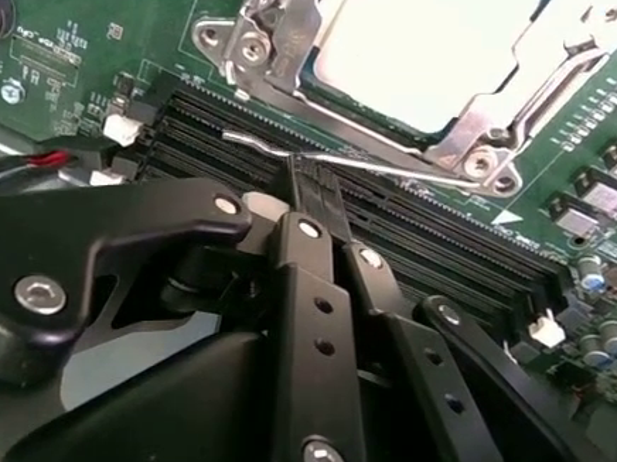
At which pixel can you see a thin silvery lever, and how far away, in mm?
[368, 164], 168 mm

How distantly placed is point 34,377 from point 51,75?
125 mm

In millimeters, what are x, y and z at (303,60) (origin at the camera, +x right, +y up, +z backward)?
(-1, 44, -143)

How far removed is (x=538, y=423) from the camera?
3.82 inches

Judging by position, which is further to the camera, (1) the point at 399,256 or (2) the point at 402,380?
(1) the point at 399,256

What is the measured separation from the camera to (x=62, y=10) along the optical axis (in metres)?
0.150

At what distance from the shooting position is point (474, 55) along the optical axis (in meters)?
0.138

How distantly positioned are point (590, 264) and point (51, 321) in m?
0.163

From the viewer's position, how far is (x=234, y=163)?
172mm

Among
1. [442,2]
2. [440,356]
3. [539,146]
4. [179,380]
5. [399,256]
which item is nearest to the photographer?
[179,380]

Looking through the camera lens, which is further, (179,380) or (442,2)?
(442,2)

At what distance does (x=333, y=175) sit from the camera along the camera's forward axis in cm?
16.1

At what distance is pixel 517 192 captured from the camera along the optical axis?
17.0 centimetres

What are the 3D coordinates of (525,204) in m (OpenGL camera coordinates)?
(0.064, 0.008, -0.173)

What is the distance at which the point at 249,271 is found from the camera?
0.115 metres

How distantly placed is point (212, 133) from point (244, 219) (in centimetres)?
6.3

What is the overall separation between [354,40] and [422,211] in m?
0.060

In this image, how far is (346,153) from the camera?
168 mm
